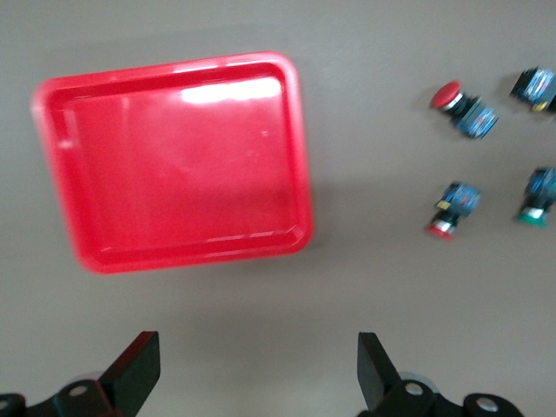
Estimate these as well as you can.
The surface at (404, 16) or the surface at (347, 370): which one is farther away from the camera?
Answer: surface at (347, 370)
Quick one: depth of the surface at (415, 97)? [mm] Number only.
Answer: 450
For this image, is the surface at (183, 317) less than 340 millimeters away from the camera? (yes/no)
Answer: no
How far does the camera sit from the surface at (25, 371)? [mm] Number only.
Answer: 546
